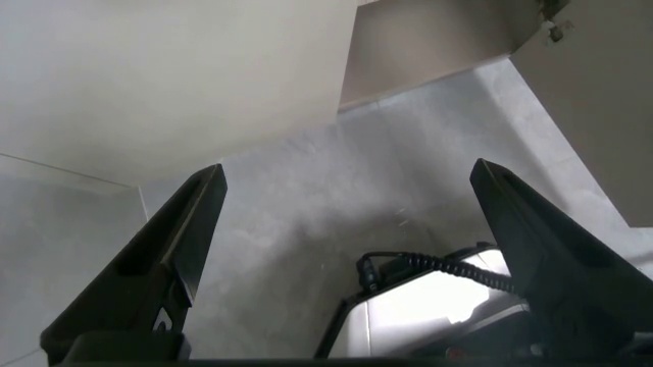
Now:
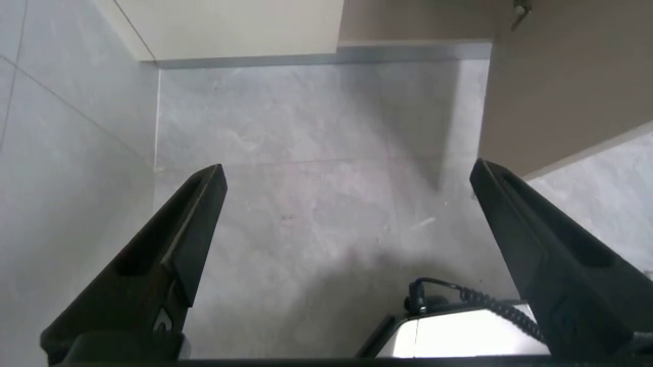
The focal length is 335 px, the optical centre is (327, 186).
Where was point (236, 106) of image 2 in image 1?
[235, 200]
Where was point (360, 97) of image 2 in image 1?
[371, 149]
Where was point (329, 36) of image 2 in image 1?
[329, 106]
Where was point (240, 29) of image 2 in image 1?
[222, 139]
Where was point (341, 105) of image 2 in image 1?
[352, 165]
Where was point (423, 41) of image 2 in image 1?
[435, 77]
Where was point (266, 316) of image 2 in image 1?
out of view
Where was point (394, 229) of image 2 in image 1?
hidden
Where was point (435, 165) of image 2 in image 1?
[471, 207]
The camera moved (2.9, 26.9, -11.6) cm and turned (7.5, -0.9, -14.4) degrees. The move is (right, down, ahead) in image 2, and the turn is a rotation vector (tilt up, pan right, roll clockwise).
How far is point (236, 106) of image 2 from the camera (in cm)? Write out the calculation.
Same point in image 1: (235, 200)
Lens distortion: small
Corrected for the turn = (235, 200) rotated by (-7.5, 0.9, 14.4) degrees = (234, 221)
Parallax in y = 221 - 106 = 115 px
Pixels from centre = 221 - 186 = 35 px
Depth = (focal length × move down - pixels from centre × move ahead) / parallax = (335 × 26.9 - 35 × (-11.6)) / 115 = (9011.5 - (-406)) / 115 = 9417.5 / 115 = 81.9 cm
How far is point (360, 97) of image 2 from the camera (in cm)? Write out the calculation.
Same point in image 1: (371, 149)
Lens distortion: small
Corrected for the turn = (371, 149) rotated by (-7.5, 0.9, 14.4) degrees = (378, 205)
Parallax in y = 205 - 97 = 108 px
Pixels from centre = 205 - 186 = 19 px
Depth = (focal length × move down - pixels from centre × move ahead) / parallax = (335 × 26.9 - 19 × (-11.6)) / 108 = (9011.5 - (-220.4)) / 108 = 9231.9 / 108 = 85.5 cm
